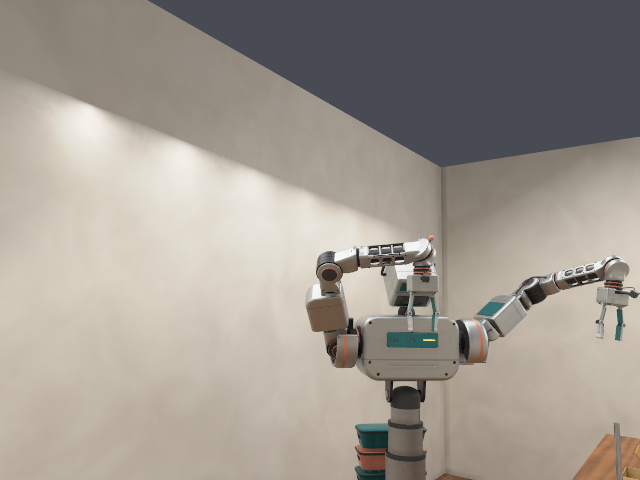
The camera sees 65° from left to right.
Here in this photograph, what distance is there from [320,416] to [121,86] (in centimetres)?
199.5

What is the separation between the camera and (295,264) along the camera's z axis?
2.770 metres

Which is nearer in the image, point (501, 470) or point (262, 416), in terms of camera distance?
point (262, 416)

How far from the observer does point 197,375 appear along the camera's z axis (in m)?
2.184

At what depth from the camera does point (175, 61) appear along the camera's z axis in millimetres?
2193

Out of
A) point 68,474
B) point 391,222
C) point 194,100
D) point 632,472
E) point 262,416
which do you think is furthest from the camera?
point 391,222

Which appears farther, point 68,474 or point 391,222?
point 391,222

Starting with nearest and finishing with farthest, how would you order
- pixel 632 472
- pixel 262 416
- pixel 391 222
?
pixel 632 472 → pixel 262 416 → pixel 391 222

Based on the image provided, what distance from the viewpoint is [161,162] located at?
6.897 feet

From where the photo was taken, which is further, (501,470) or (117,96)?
(501,470)

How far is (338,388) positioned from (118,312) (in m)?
1.549

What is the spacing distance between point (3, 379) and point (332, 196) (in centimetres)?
198.9

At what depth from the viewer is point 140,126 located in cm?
203.1

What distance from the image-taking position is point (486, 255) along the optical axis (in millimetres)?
4170

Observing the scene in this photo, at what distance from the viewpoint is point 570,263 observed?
3.787 m

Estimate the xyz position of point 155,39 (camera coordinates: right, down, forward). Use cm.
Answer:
(-69.1, -84.2, 211.6)

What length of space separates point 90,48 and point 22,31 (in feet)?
0.782

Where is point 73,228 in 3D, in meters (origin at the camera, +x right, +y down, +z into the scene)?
(-0.873, -0.041, 1.785)

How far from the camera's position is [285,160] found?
2.756 meters

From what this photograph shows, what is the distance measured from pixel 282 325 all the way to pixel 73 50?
1.568m

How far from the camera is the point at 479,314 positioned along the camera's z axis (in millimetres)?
2187

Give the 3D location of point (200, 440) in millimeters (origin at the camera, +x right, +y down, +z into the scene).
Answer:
(-516, 865, 2176)

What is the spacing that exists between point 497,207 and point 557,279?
215.3 centimetres
